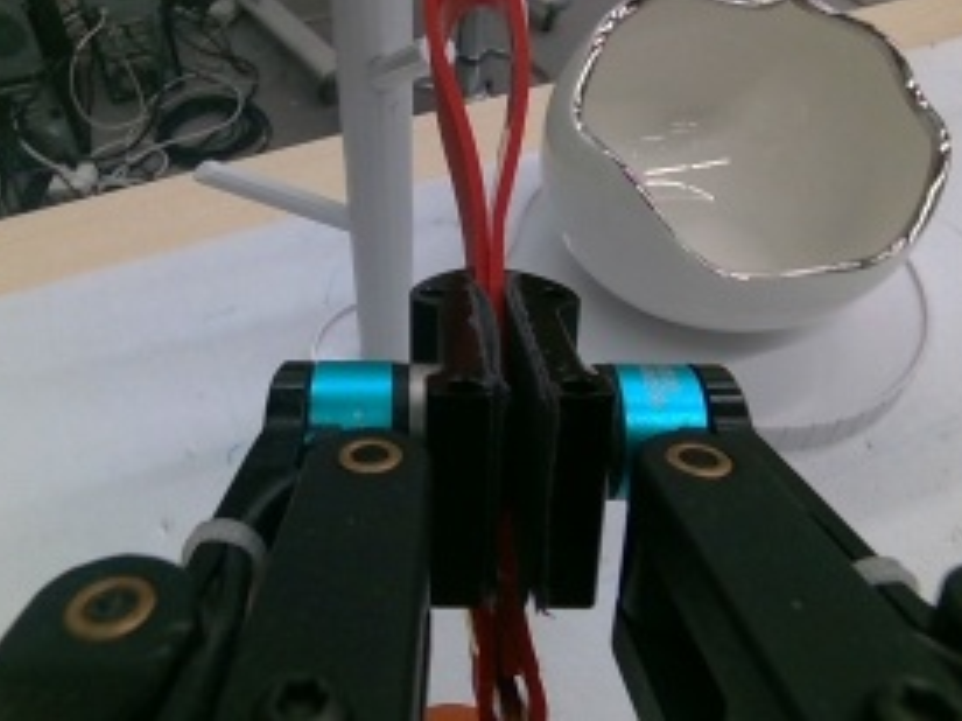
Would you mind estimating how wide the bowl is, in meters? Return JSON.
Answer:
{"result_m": 0.126}
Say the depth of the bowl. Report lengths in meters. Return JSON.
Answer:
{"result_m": 0.316}
